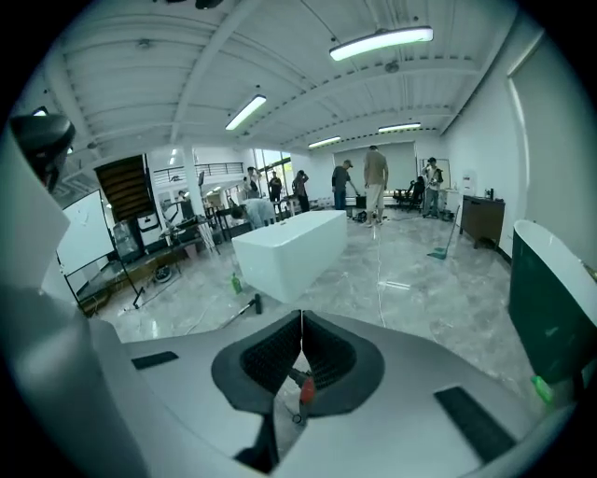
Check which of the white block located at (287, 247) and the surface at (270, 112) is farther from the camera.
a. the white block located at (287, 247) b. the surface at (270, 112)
b
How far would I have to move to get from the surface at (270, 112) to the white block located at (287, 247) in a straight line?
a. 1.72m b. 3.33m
b
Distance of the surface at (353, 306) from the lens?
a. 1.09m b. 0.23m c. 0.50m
a
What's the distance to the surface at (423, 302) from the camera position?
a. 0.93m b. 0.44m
a
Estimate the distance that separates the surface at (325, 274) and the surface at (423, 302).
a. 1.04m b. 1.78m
a
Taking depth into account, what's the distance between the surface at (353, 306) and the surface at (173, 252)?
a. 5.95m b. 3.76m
b
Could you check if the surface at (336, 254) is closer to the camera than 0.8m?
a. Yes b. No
b
